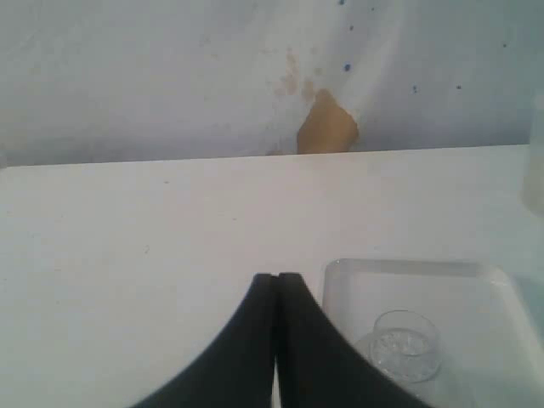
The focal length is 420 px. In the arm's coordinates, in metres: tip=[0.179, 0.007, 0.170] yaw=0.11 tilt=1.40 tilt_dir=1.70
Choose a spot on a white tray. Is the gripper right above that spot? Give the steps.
White tray: at (491, 344)
Where the gripper would land: below the image
Offset right in the image ~ 0.160 m
Offset up in the image ~ 0.140 m
Image right, in the arm's axes = (cos(yaw), sin(yaw)) = (cos(0.11), sin(0.11)) = (0.994, 0.110)
Image up, in the arm's axes = (-sin(yaw), cos(yaw)) = (-0.110, 0.994)
Move = offset right * image right + offset up * image up = 0.160 * (0.994, 0.110) + 0.140 * (-0.110, 0.994) = (0.144, 0.157) m
Goal = tip + move = (0.179, 0.007) + (0.144, 0.157) = (0.323, 0.164) m
Distance to move = sqrt(0.144**2 + 0.157**2) = 0.213 m
Lined up (within 0.02 m)? 0.213 >= 0.02, so no
